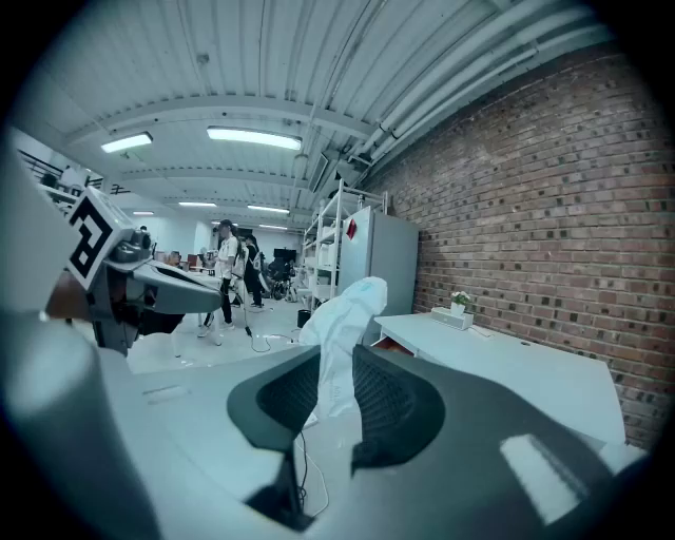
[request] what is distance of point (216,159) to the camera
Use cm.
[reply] 233.6 centimeters
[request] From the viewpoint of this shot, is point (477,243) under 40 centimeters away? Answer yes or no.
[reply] no
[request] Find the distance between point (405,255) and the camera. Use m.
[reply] 1.274 meters
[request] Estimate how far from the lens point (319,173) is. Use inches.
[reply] 98.2 inches
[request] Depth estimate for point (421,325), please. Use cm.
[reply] 86.8 centimeters
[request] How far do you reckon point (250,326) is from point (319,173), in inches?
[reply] 107.2 inches
